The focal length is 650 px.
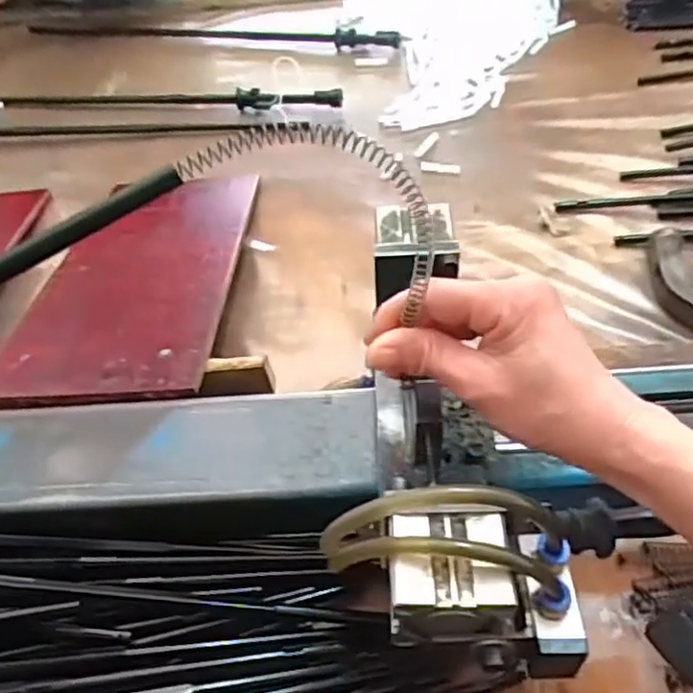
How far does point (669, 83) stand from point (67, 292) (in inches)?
28.90

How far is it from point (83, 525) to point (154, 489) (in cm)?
5.7

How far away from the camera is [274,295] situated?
2.047 ft

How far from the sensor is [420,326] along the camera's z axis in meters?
0.313

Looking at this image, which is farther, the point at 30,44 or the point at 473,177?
the point at 30,44

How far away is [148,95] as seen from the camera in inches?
34.34

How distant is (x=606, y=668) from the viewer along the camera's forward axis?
40.1 cm

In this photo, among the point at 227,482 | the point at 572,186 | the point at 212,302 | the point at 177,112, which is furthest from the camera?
the point at 177,112

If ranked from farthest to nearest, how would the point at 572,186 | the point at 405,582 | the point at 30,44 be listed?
the point at 30,44, the point at 572,186, the point at 405,582

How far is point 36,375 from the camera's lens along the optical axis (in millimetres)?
479

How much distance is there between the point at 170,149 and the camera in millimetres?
791

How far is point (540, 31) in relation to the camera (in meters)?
0.888

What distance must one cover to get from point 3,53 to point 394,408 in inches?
35.65

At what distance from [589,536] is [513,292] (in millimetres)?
136

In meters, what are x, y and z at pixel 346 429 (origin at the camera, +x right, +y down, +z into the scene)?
(0.000, 0.053, 0.419)

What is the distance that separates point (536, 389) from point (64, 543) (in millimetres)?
311

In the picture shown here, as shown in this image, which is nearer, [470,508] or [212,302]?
[470,508]

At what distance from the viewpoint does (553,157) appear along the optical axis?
718mm

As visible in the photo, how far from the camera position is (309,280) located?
635 millimetres

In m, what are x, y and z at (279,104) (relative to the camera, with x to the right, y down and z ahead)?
(-0.082, -0.299, 0.808)

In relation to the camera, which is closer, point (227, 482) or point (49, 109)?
point (227, 482)

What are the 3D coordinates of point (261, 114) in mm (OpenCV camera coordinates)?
(-108, -295, 833)

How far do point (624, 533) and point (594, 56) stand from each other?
72.4cm
